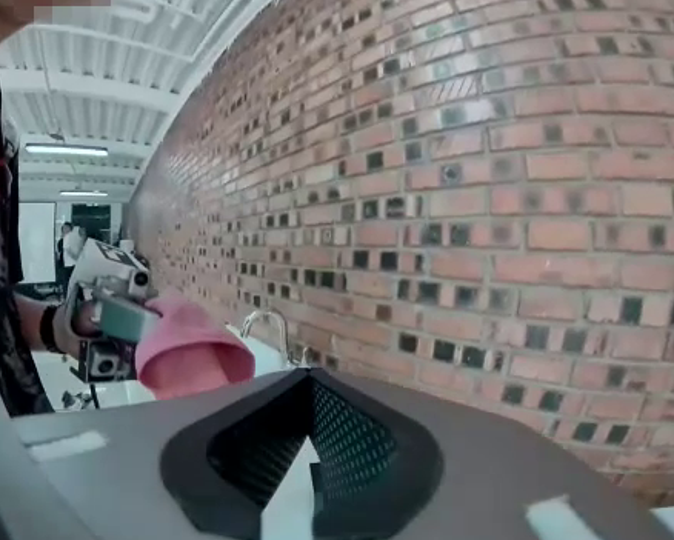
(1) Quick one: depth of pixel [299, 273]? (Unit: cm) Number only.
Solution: 73.2
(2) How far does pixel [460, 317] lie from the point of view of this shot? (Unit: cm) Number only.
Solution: 45.1
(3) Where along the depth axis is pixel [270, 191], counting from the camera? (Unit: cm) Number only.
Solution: 79.5
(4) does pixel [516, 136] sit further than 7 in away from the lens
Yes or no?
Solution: yes
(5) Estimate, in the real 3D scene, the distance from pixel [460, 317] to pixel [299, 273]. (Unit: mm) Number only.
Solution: 476
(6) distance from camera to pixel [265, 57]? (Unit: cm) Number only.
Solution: 77.1
